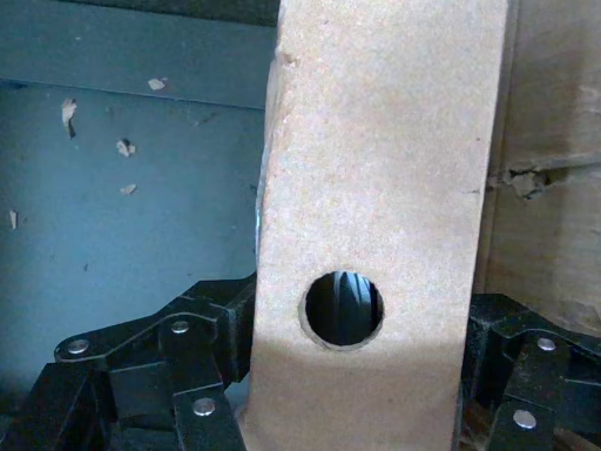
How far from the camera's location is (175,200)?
0.822 ft

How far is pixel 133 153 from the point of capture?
0.803 ft

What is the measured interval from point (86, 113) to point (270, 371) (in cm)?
17.2

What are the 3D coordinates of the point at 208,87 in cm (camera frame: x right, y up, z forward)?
(-4.2, 6.3, 23.8)

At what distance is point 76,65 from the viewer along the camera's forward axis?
0.757 ft

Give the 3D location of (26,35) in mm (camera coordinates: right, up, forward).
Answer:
(-120, 83, 228)

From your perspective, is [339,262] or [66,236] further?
[66,236]

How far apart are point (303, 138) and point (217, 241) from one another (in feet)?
0.47

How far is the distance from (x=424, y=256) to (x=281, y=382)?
0.151ft

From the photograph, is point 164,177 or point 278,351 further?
point 164,177

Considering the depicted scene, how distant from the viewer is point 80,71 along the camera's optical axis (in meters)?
0.23

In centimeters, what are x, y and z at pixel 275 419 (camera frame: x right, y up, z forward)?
(-0.6, -4.8, 12.3)

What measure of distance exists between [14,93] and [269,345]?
0.631ft

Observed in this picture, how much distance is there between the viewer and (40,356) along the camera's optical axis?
257 millimetres

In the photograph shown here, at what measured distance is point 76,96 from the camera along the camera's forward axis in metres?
0.24

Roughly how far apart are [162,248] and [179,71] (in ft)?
0.28

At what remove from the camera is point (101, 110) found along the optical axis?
24.1cm

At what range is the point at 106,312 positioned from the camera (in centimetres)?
25.6

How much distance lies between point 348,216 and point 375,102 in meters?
0.03

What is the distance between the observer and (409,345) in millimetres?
122

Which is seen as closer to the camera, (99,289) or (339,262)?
(339,262)
